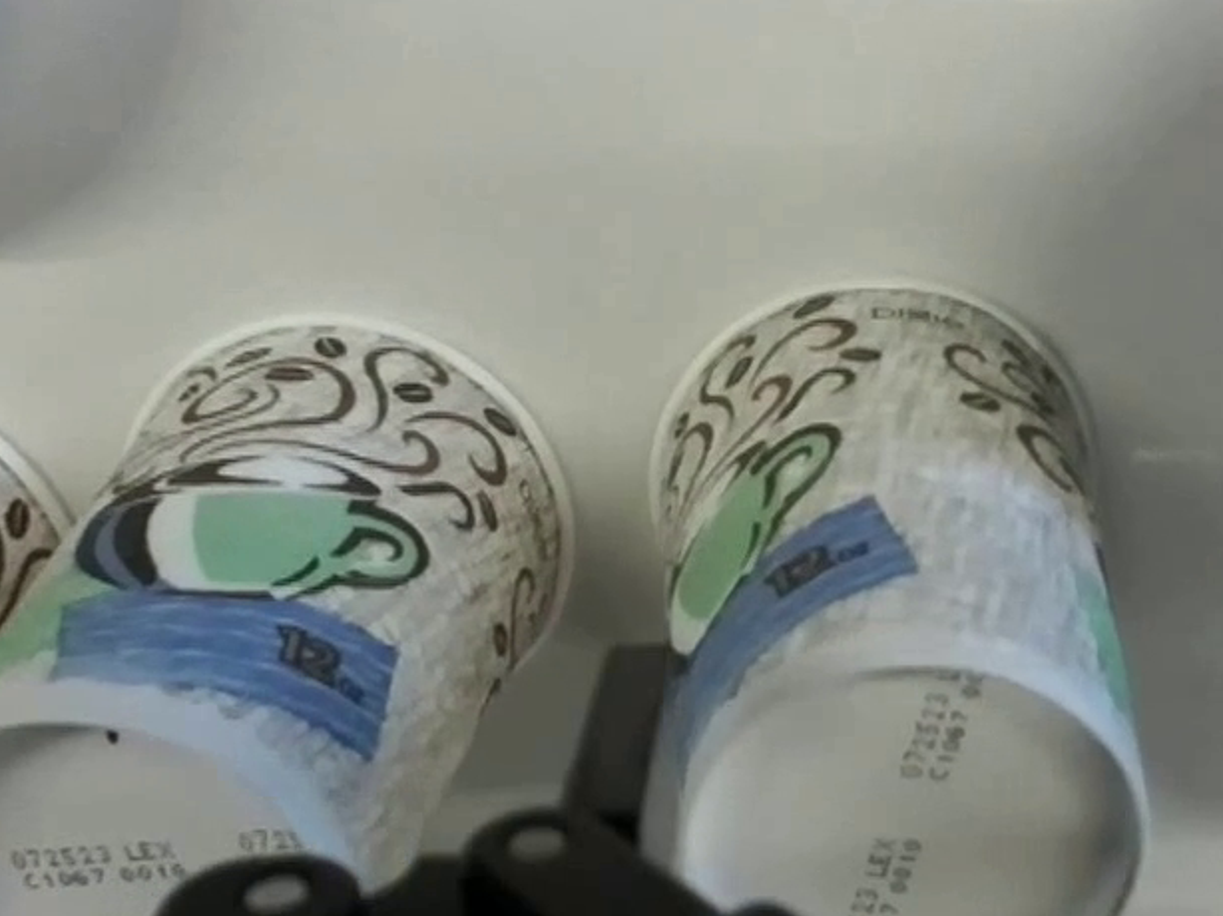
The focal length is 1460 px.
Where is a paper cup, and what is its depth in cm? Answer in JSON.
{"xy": [281, 620], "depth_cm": 20.3}
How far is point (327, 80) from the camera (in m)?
0.256
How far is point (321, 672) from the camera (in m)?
0.200
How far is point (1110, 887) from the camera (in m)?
0.194
